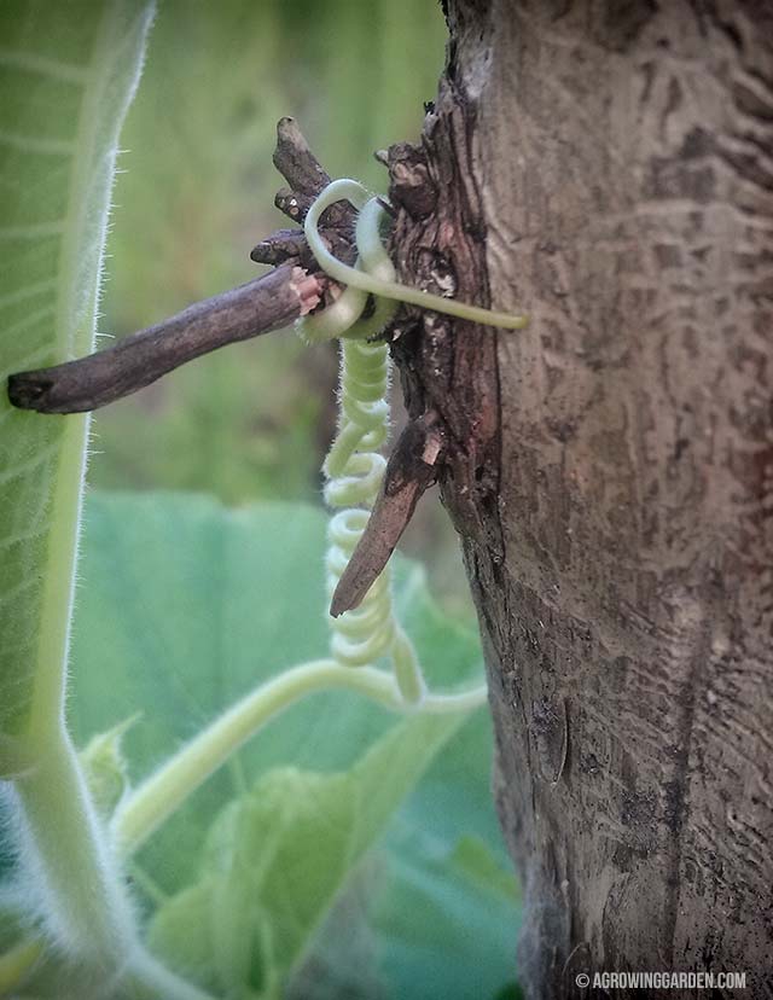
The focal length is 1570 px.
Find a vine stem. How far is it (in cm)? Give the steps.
Location: (246, 725)
Opposite edges: (112, 819), (482, 689)
Span in pixels = sqrt((482 - 112)^2 + (819 - 689)^2) = 392 px
Actual span ≈ 7.1 cm
Depth = focal length * actual span / span in pixels = 1570 * 7.1 / 392 = 28.4 cm
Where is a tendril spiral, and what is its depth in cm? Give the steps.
Location: (365, 422)
Opposite edges: (361, 186), (405, 701)
Span in pixels = sqrt((405 - 361)^2 + (701 - 186)^2) = 517 px
Actual span ≈ 7.5 cm
Depth = focal length * actual span / span in pixels = 1570 * 7.5 / 517 = 22.8 cm
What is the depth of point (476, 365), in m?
0.201
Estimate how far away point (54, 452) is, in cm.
20.9
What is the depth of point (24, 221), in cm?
19.5
